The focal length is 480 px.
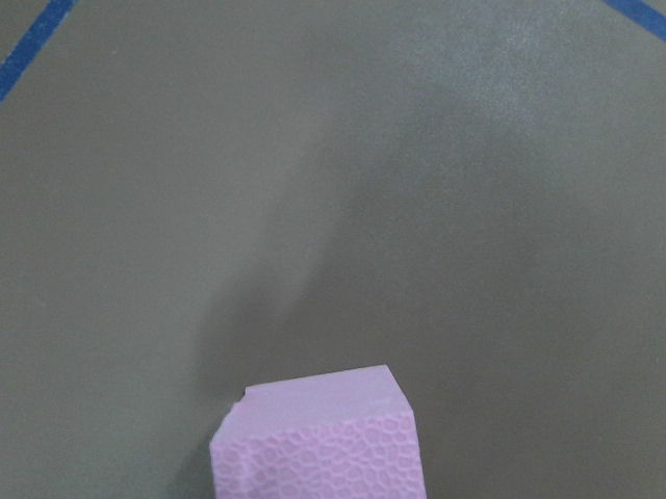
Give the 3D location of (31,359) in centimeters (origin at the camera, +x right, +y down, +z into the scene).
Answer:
(-12.7, 4.7, 20.2)

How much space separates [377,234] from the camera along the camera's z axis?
0.210m

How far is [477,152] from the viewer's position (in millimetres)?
213

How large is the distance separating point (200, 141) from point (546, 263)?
161 millimetres

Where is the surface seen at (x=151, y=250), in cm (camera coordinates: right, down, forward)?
(-7.8, 0.1, 20.6)

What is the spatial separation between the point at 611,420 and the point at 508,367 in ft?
0.167

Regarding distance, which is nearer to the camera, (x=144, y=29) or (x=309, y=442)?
(x=309, y=442)

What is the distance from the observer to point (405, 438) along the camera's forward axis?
0.139 metres

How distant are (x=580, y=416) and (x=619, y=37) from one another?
0.171m

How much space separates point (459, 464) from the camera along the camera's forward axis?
206 millimetres

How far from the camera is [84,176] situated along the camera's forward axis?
20.7 cm

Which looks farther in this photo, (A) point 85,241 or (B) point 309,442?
(A) point 85,241

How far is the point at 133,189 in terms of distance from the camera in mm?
208

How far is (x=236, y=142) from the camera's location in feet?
0.688

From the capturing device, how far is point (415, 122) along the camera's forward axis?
0.698ft

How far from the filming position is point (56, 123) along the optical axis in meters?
0.208

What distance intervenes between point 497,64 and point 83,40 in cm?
18.4

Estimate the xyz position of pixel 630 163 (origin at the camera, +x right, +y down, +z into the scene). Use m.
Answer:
(0.133, -0.038, 0.214)

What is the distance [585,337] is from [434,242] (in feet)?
0.256

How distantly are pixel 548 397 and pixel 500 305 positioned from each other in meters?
0.045
